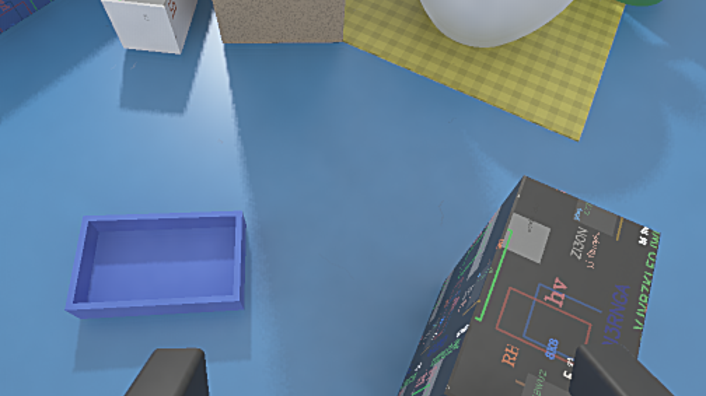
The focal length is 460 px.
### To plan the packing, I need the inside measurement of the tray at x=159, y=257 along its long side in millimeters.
73

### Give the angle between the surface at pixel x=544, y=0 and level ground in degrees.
84

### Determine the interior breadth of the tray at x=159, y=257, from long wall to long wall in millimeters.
43

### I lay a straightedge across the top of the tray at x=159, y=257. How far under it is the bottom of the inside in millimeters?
13

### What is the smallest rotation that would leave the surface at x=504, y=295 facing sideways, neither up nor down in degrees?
90

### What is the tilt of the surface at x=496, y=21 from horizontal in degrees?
72

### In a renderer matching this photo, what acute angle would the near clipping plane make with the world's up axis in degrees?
60

